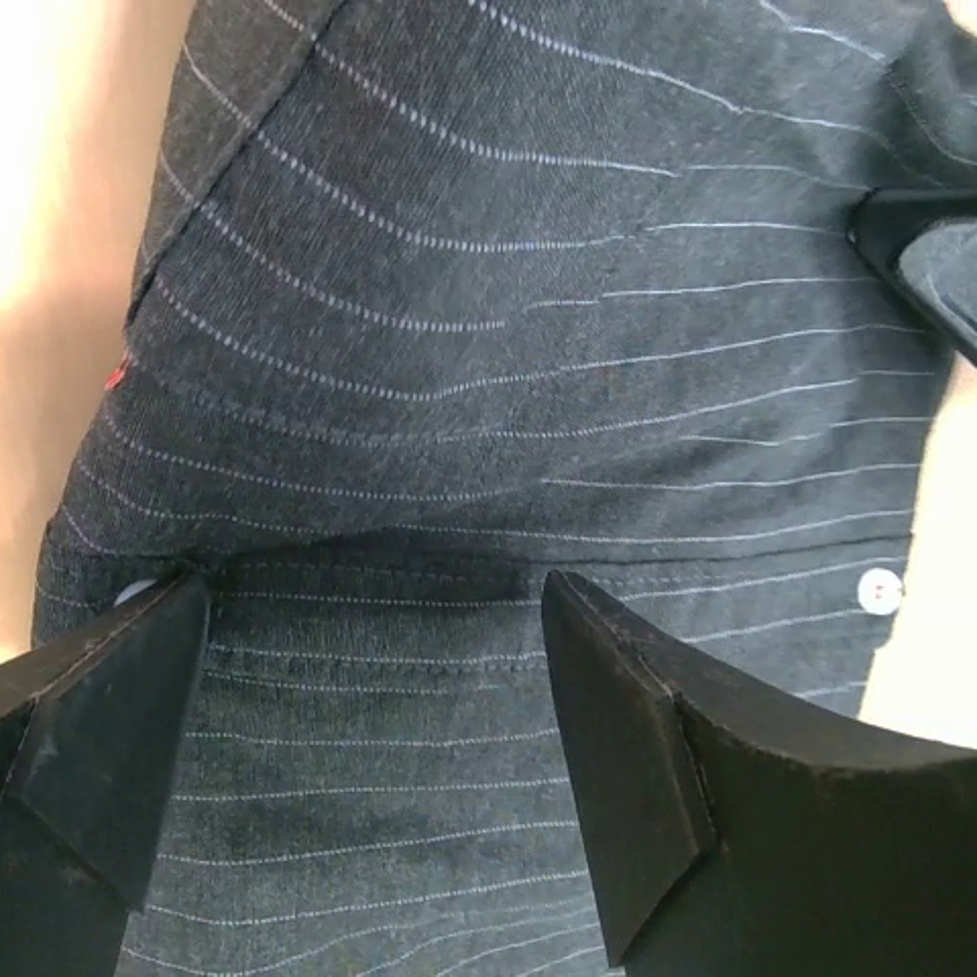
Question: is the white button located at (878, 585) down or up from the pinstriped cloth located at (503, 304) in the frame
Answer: Down

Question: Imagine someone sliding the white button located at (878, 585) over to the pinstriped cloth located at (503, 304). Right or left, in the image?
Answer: Left

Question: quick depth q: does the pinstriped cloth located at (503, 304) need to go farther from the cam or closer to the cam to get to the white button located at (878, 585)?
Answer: Farther

